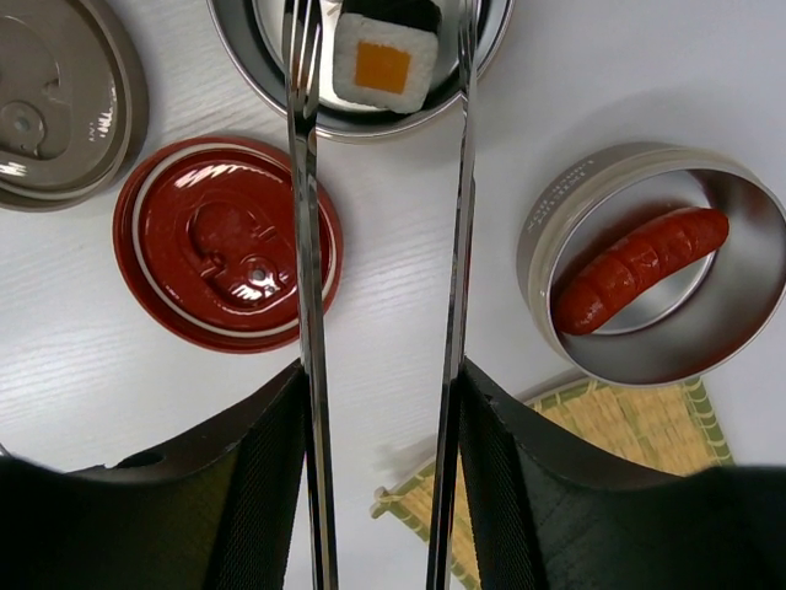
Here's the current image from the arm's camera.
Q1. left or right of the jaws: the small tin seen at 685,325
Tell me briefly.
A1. Right, judging by the image.

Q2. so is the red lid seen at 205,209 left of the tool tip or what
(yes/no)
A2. Yes

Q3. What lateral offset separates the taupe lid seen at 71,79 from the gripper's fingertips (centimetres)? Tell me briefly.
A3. I'd say 14.5 centimetres to the left.

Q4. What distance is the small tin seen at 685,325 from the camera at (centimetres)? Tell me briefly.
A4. 26.0 centimetres from the camera.

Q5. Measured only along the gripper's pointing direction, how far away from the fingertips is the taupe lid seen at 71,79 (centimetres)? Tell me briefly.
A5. Something like 14.0 centimetres.

